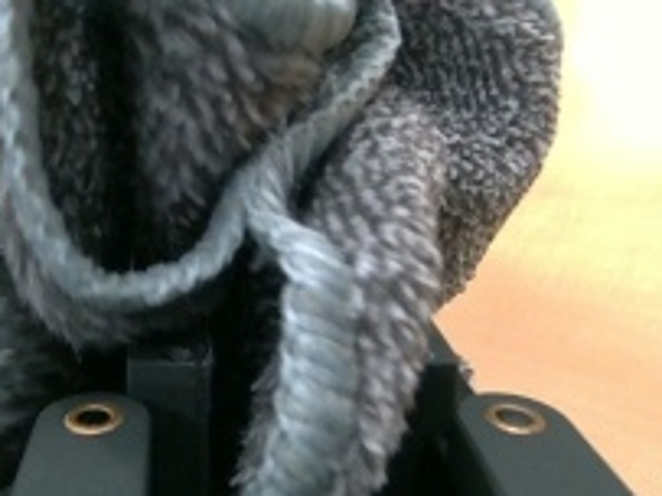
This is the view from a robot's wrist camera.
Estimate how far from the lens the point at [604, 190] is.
31.0 cm
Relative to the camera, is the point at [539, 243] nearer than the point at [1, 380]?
no
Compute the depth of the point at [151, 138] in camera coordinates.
8.3 cm
